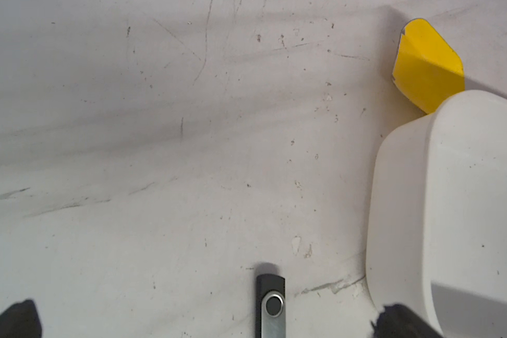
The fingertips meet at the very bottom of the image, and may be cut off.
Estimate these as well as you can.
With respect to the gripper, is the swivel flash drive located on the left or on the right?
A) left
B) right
B

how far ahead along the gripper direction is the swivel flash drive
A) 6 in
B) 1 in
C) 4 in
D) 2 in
C

